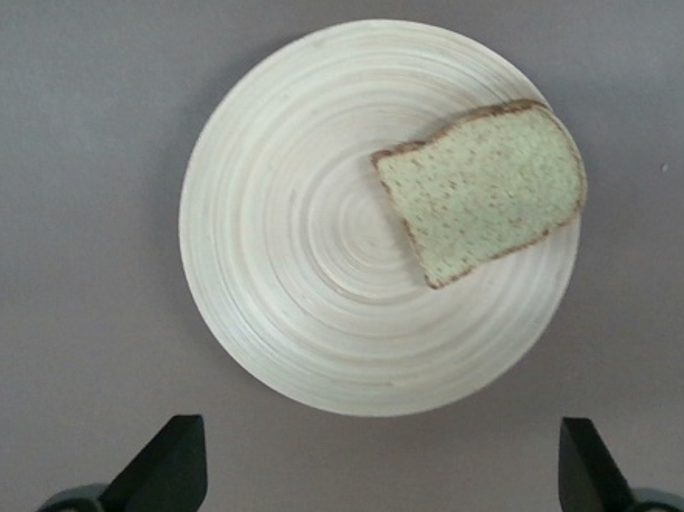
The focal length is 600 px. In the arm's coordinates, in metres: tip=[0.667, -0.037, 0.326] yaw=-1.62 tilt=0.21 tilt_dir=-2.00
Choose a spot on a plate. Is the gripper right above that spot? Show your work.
Plate: pixel (300, 261)
Going straight down, the gripper lands at: (329, 241)
Gap right in the image ≈ -0.024 m
Gap up in the image ≈ -0.013 m
Image right, in the arm's axes = (cos(yaw), sin(yaw)) = (cos(-1.62), sin(-1.62)) = (-0.049, -0.999)
Image up, in the arm's axes = (-sin(yaw), cos(yaw)) = (0.999, -0.049)
Move = gap right × image right + gap up × image up = -0.024 × (-0.049, -0.999) + (-0.013) × (0.999, -0.049) = (-0.012, 0.025) m
New position = tip + move = (0.667, -0.037) + (-0.012, 0.025) = (0.655, -0.012) m
Length of the move = √((-0.012)² + 0.025²) = 0.028 m
Lined up (within 0.02 m)? 0.028 ≥ 0.02, so no
